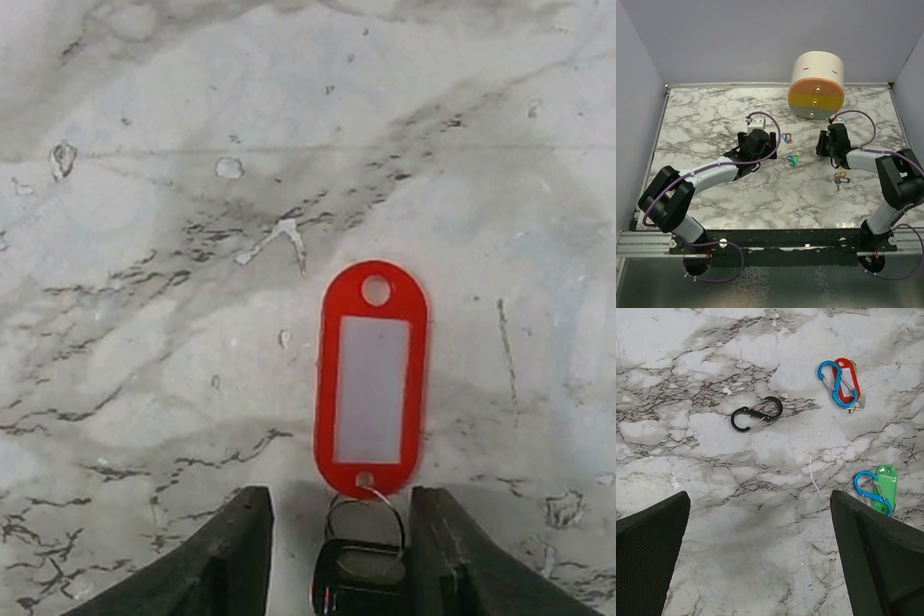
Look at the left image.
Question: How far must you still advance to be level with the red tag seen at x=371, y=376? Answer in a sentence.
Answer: Projected onto the approach axis, the distance from the fingertips to the red tag seen at x=371, y=376 comes to 2.2cm.

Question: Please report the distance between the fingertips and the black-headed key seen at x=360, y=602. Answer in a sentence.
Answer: From the fingertips, the distance to the black-headed key seen at x=360, y=602 comes to 2.3cm.

